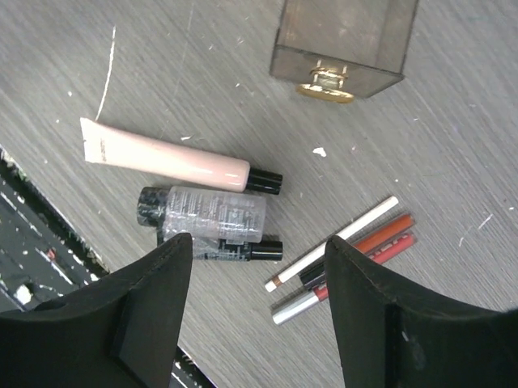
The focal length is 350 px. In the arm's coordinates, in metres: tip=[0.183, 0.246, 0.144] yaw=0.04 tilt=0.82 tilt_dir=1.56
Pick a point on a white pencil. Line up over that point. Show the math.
White pencil: pixel (384, 206)
Going straight down, the gripper lands at: (250, 216)
Gap right in the picture ≈ 0.108 m
Gap up in the picture ≈ 0.004 m
Picture right, in the arm's axes = (cos(yaw), sin(yaw)) = (cos(0.04), sin(0.04)) = (0.999, 0.040)
Picture up, in the arm's axes = (-sin(yaw), cos(yaw)) = (-0.040, 0.999)
Move = gap right × picture right + gap up × picture up = 0.108 × (0.999, 0.040) + 0.004 × (-0.040, 0.999) = (0.108, 0.008) m
Target = tip + move = (0.183, 0.246) + (0.108, 0.008) = (0.291, 0.254) m
Distance to move = √(0.108² + 0.008²) = 0.108 m
Lined up to begin with (within 0.02 m)? 0.108 ≥ 0.02, so no
